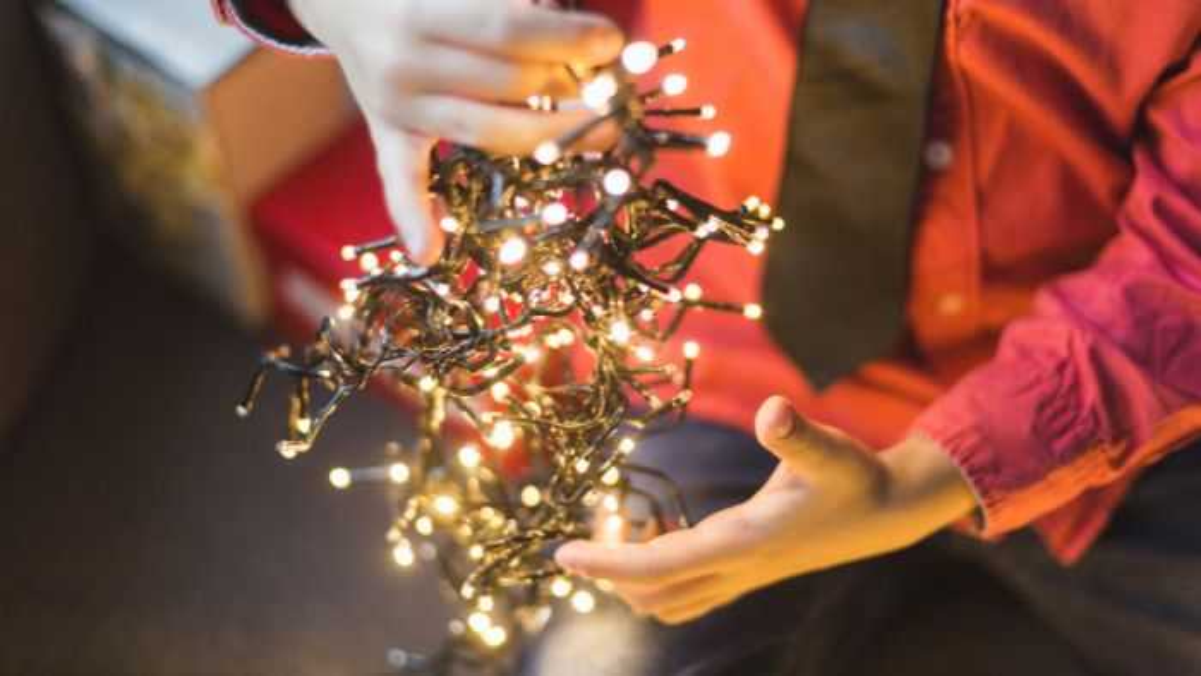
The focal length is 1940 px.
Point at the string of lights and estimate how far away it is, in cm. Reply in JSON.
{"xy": [531, 354], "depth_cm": 81.4}
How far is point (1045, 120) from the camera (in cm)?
93.7
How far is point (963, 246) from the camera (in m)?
0.987
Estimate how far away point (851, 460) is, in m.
0.881
